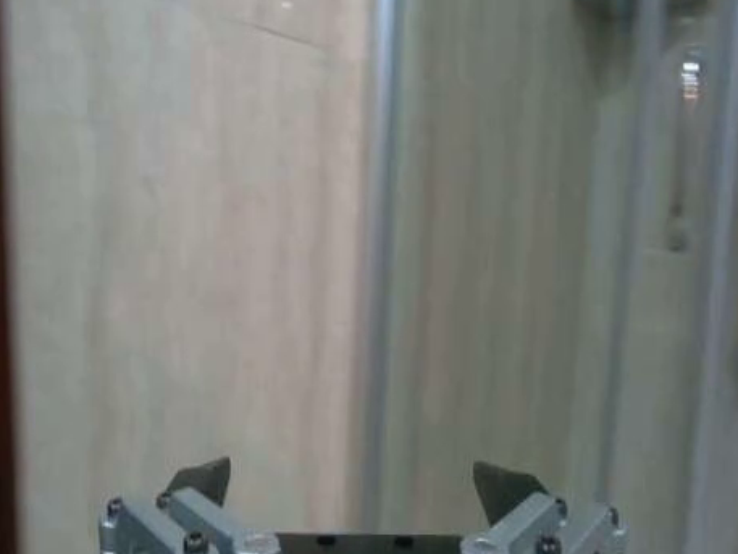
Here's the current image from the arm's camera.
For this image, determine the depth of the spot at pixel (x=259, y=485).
734 mm
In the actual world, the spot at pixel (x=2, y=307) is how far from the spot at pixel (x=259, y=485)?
377 mm
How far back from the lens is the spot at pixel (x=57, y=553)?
552 mm
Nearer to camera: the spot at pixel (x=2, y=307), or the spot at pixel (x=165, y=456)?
The spot at pixel (x=2, y=307)
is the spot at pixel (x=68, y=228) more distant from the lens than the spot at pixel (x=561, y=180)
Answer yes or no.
No
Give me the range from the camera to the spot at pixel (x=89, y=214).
552 mm
